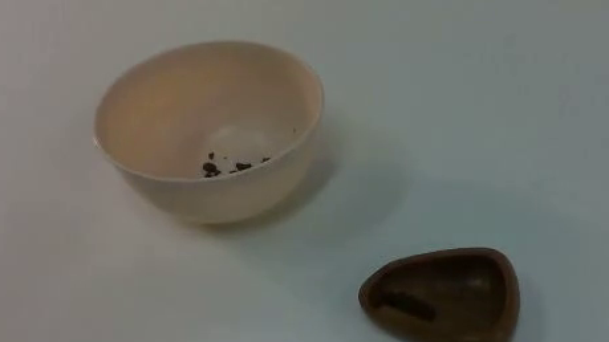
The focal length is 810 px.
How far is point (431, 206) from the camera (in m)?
0.56
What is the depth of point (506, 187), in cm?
56.7
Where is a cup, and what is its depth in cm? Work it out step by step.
Pixel: (462, 301)
Edges: (360, 304), (519, 304)
Size in pixels = 519 - 360 = 159 px
Physical size ≈ 9.4 cm
Depth = focal length · physical size / size in pixels = 810 · 9.4 / 159 = 47.9 cm
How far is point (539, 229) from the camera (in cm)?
53.8
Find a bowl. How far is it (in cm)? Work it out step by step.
Pixel: (226, 187)
Edges: (94, 133), (320, 133)
Size in pixels = 320 - 94 = 226 px
Physical size ≈ 14.0 cm
Depth = focal length · physical size / size in pixels = 810 · 14.0 / 226 = 50.2 cm
